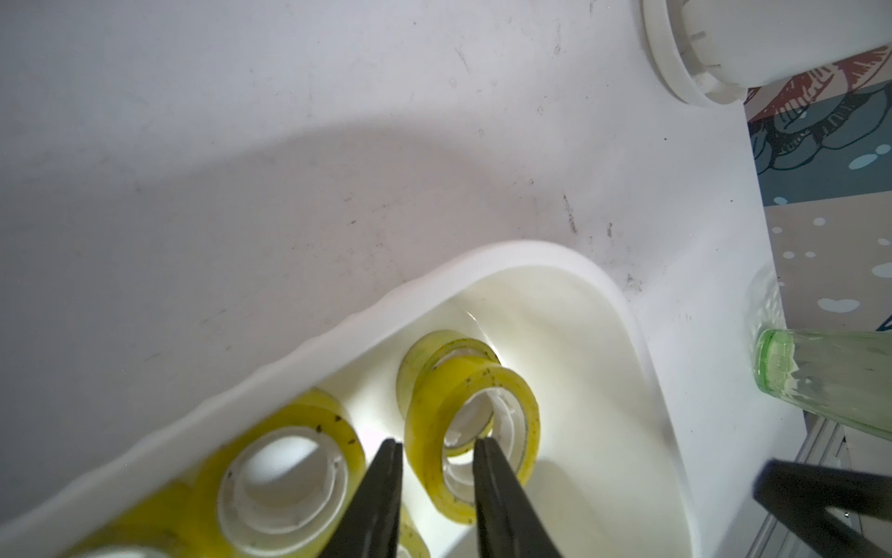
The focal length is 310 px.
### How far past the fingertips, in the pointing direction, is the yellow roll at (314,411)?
That'd be 0.7 centimetres.

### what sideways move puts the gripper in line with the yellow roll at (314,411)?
Looks like 4.0 centimetres left.

